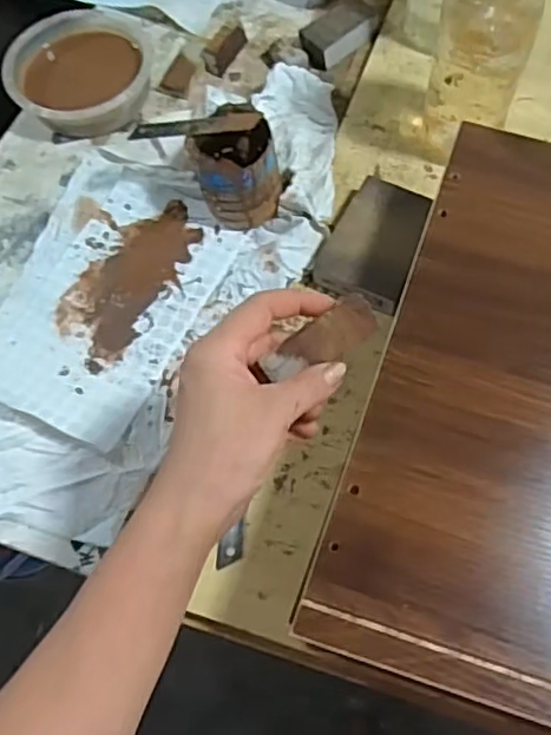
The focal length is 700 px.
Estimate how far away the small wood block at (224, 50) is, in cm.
67.3
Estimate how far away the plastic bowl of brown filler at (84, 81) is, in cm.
64.6
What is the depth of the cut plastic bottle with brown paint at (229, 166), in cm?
57.2
